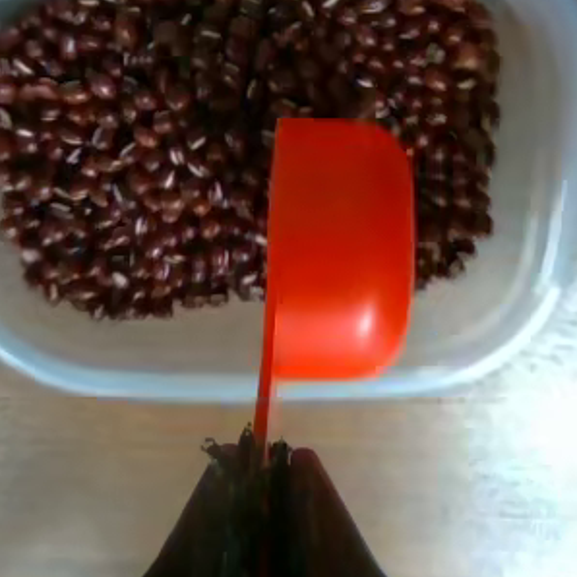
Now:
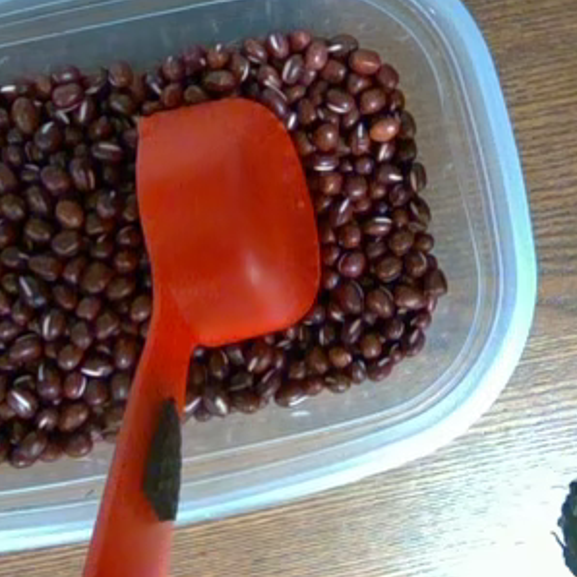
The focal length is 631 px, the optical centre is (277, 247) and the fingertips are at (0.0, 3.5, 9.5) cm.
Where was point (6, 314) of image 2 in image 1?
[104, 207]
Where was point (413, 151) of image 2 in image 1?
[491, 89]
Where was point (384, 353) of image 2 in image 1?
[425, 272]
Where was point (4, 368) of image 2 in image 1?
[103, 249]
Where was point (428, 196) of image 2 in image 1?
[498, 139]
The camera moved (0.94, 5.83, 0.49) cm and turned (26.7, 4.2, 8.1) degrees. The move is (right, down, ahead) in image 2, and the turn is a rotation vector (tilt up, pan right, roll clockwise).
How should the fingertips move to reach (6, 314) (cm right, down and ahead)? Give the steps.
In image 1: (104, 207)
Lens distortion: small
Without the rotation = (104, 207) rotated by (-26.7, -4.2, -8.1) degrees = (51, 551)
Parallax in y = 551 - 314 = 237 px
Pixels from centre = 551 - 247 = 304 px
Depth = (focal length * move down - pixels from centre * move ahead) / parallax = (631 * 5.83 - 304 * 0.49) / 237 = (3678.73 - 148.96) / 237 = 3529.77 / 237 = 14.9 cm
Right of the camera = (x - centre x) * depth / focal length = (6 - 277) * 14.9 / 631 = -6.4 cm
Down from the camera = (y - centre y) * depth / focal length = (314 - 247) * 14.9 / 631 = 1.6 cm
Offset = (right, down, depth) - fingertips = (-6.4, 1.6, 14.9) - (0.0, 3.5, 9.5) = (-6.4, -1.9, 5.4) cm
Would closing now pinch that exact spot? no
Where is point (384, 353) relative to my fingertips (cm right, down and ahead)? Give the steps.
In image 1: (425, 272)
Lens distortion: small
Without the rotation = (425, 272) rotated by (-26.7, -4.2, -8.1) degrees = (417, 570)
Parallax in y = 570 - 353 = 217 px
Pixels from centre = 570 - 247 = 323 px
Depth = (focal length * move down - pixels from centre * move ahead) / parallax = (631 * 5.83 - 323 * 0.49) / 217 = (3678.73 - 158.27) / 217 = 3520.46 / 217 = 16.2 cm
Right of the camera = (x - centre x) * depth / focal length = (384 - 277) * 16.2 / 631 = 2.7 cm
Down from the camera = (y - centre y) * depth / focal length = (353 - 247) * 16.2 / 631 = 2.7 cm
Offset = (right, down, depth) - fingertips = (2.7, 2.7, 16.2) - (0.0, 3.5, 9.5) = (2.7, -0.8, 6.7) cm
Would closing now pinch that exact spot? no
